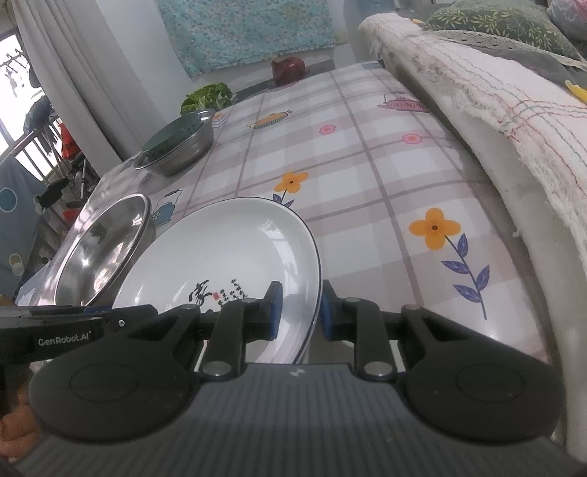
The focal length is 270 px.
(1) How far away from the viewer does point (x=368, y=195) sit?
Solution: around 217 mm
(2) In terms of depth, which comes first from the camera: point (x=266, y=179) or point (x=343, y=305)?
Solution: point (x=343, y=305)
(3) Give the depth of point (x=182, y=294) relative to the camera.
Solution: around 197 mm
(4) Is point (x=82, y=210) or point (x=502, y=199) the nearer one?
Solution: point (x=502, y=199)
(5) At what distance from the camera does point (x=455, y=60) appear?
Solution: around 238 mm
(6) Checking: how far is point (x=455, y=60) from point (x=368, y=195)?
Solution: around 211 mm
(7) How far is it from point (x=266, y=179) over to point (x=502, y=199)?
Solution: around 226 mm
